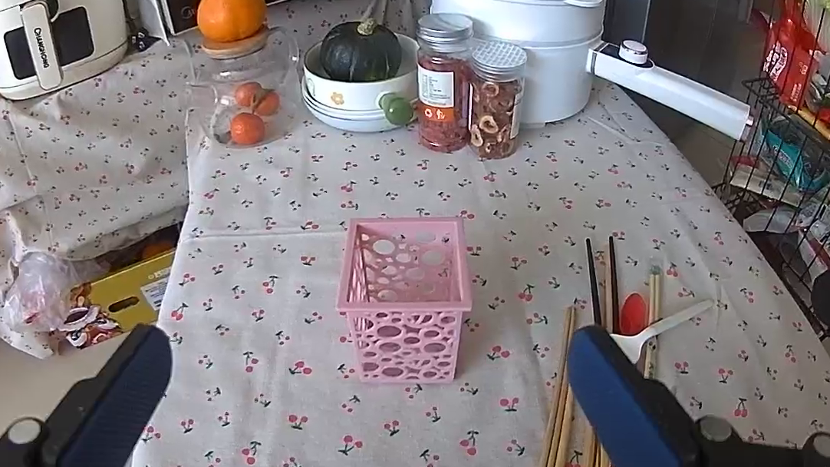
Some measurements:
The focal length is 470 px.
To get to the white spoon at (641, 338) in this view, which way must the squash at (356, 51) slide, left or right? right
To get the pink basket at (394, 328) over to the squash at (356, 51), would it have to move closer to the camera or farther from the camera? farther
Is the squash at (356, 51) wider than 20cm in width? no
